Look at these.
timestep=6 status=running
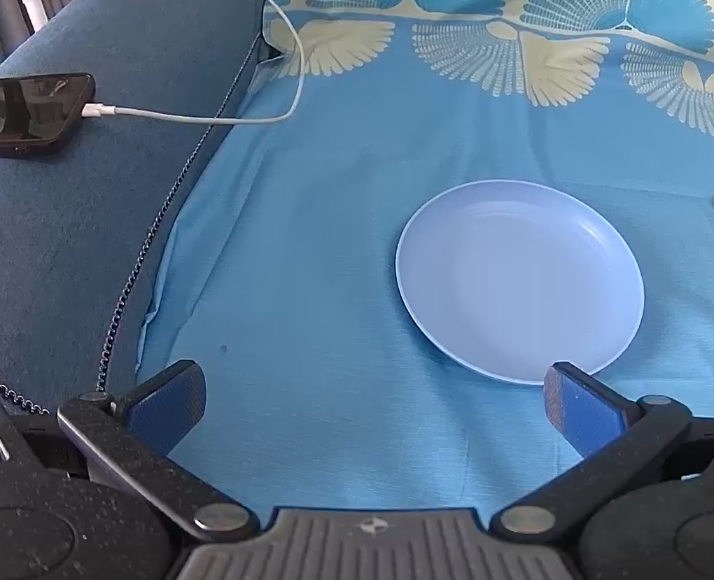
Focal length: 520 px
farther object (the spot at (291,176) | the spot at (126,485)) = the spot at (291,176)
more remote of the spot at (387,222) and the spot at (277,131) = the spot at (277,131)
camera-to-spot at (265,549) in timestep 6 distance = 2.3 in
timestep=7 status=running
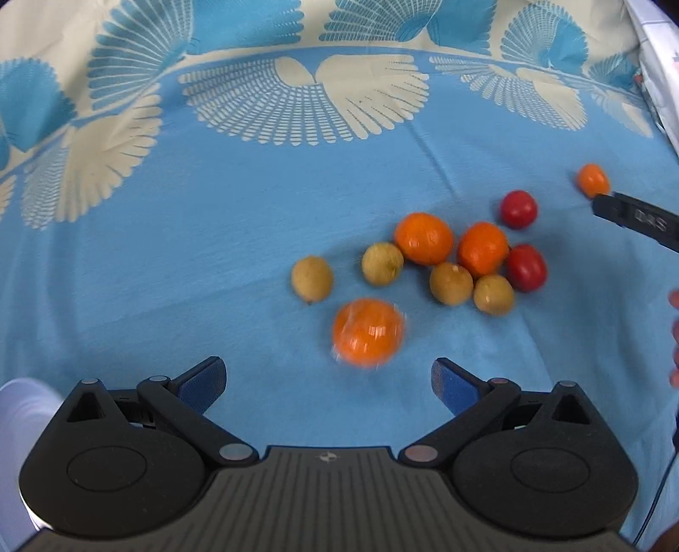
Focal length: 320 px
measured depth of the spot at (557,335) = 6.8 in
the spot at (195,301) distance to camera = 7.5 in
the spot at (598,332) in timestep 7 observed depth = 6.8 in
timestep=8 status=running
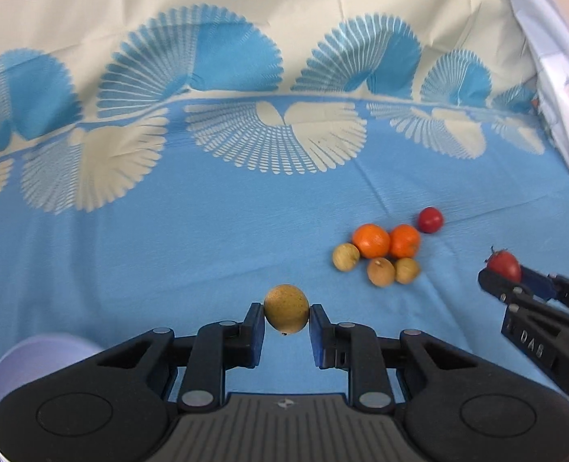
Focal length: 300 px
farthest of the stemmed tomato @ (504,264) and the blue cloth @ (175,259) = the blue cloth
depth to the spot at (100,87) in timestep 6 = 12.8 in
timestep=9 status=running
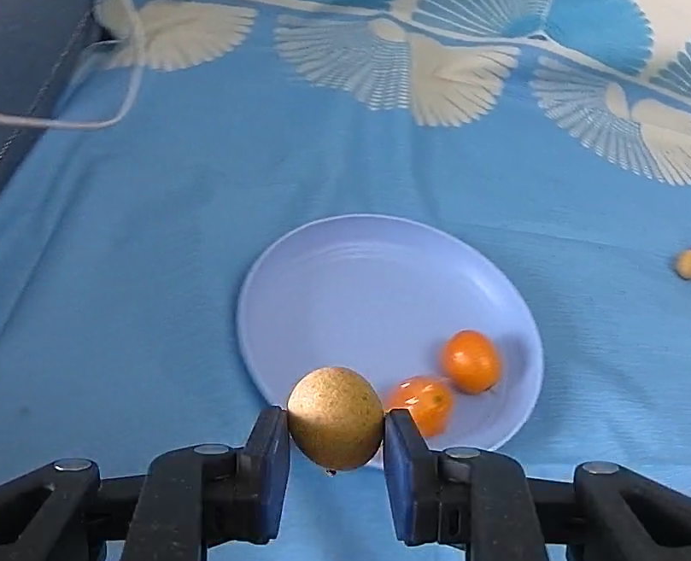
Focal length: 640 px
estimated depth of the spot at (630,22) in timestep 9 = 24.2 in
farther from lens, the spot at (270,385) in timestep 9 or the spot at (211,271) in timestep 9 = the spot at (211,271) in timestep 9
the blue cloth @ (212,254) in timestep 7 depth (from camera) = 8.0 in
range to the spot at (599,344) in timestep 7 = 6.6 in
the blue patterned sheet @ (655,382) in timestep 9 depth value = 16.8 in
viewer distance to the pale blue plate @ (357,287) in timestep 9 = 16.7 in
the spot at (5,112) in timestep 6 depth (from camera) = 10.7 in
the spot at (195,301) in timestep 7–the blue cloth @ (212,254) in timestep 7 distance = 1.4 in
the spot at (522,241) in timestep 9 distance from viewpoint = 19.6 in
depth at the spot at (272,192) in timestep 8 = 13.0 in
